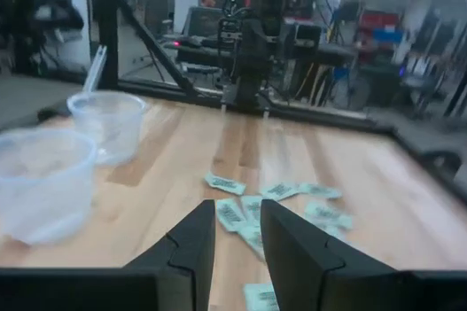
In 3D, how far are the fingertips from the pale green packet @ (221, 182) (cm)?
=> The fingertips are 31.1 cm from the pale green packet @ (221, 182).
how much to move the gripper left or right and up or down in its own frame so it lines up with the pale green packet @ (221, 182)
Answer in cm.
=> To center the pale green packet @ (221, 182) on the tool axis, the gripper moves 0.4 cm right and 12.2 cm down.
